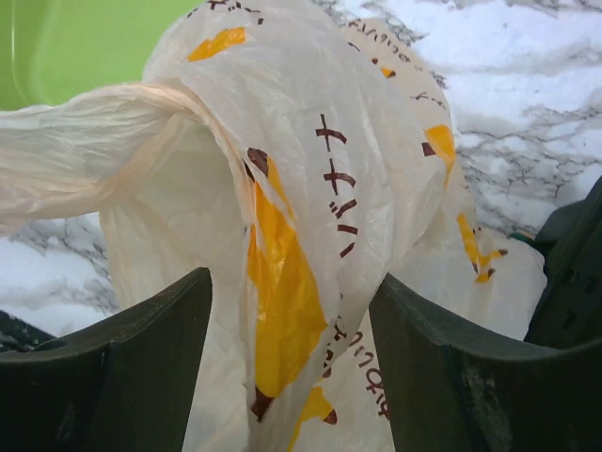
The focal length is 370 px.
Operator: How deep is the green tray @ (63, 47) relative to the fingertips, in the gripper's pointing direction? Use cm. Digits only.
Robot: 33.2
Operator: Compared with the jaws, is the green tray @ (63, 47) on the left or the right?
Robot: left
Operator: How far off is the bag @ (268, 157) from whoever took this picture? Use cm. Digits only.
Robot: 11.6
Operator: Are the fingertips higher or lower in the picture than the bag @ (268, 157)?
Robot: lower
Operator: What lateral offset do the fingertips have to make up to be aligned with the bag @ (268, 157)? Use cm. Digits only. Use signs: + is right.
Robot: -0.5
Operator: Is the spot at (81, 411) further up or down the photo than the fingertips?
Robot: down
